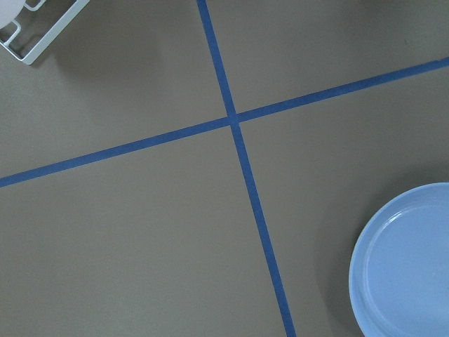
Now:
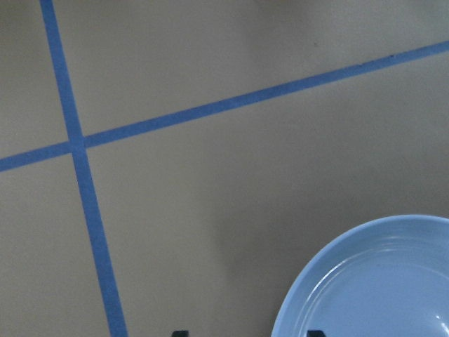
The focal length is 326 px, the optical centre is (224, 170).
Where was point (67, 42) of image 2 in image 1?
[220, 39]
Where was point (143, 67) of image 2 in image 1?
[275, 61]
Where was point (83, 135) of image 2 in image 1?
[237, 112]
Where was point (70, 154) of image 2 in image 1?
[229, 126]
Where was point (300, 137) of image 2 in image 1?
[384, 119]
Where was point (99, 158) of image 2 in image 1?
[248, 129]
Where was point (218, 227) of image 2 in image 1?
[323, 178]
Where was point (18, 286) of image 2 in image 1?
[205, 205]
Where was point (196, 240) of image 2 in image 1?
[309, 185]
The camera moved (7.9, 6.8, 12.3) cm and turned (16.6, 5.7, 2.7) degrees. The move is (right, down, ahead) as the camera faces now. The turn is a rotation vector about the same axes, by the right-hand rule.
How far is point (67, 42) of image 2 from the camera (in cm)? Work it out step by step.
In image 1: (220, 39)
Lens distortion: small
With the camera's turn undone = (220, 39) rotated by (-16.6, -5.7, -2.7) degrees = (185, 140)
Disparity in x = 185 - 67 = 118 px
Pixels from centre = 185 - 224 = -39 px
Depth = (focal length × move right - pixels from centre × move ahead) / disparity = (326 × 7.9 - (-39) × 12.3) / 118 = (2575.4 - (-479.7)) / 118 = 3055.1 / 118 = 25.9 cm
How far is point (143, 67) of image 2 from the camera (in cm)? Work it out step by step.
In image 1: (275, 61)
Lens distortion: small
With the camera's turn undone = (275, 61) rotated by (-16.6, -5.7, -2.7) degrees = (238, 158)
Disparity in x = 238 - 143 = 95 px
Pixels from centre = 238 - 224 = 14 px
Depth = (focal length × move right - pixels from centre × move ahead) / disparity = (326 × 7.9 - 14 × 12.3) / 95 = (2575.4 - 172.2) / 95 = 2403.2 / 95 = 25.3 cm
